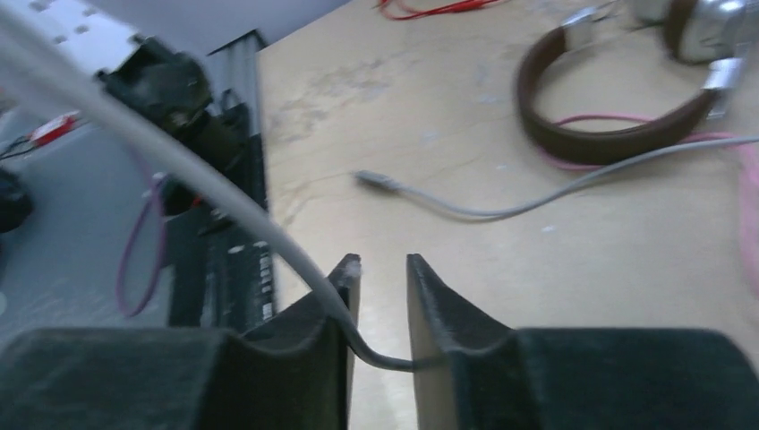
Question: Is the Euclidean distance from the gripper fingertips to the brown headphones at <696, 44> greater than 42 centimetres?
1: No
2: Yes
Answer: 1

Question: Which sideways direction, as seen in the image, moves the gripper toward the brown headband at <578, 147>?
1: right
2: left
Answer: 1

